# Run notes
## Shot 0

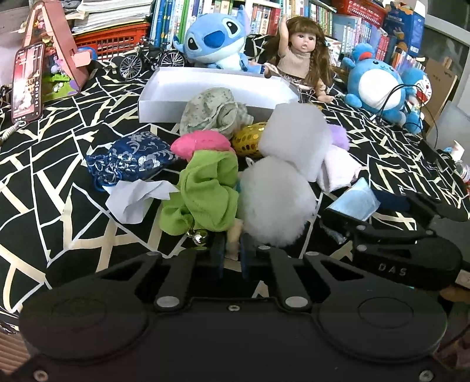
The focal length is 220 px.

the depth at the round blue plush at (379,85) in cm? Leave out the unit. 49.9
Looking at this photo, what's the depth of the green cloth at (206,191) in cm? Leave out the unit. 14.7
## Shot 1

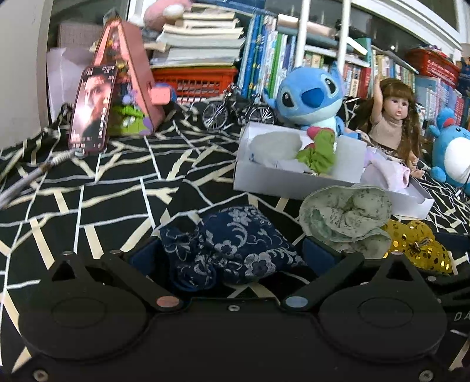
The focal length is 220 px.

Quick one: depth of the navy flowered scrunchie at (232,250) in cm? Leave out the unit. 13.4
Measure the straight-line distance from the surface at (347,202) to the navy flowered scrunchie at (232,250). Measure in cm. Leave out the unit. 10.9
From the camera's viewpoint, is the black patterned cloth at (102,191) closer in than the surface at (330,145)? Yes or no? yes
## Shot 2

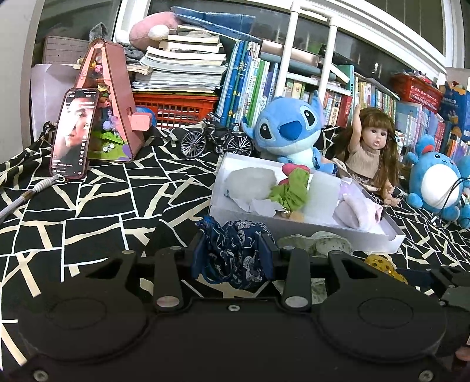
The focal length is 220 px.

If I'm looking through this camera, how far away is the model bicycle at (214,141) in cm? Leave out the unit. 49.5
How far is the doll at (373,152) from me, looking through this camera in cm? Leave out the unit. 47.6
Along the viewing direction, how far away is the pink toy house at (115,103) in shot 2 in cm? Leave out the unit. 34.6
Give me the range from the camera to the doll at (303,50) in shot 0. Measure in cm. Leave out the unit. 48.2
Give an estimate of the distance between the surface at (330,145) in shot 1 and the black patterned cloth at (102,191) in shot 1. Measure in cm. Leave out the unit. 30.3
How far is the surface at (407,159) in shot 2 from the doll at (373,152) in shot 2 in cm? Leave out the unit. 18.3
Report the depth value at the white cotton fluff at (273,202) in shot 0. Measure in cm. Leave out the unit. 17.2
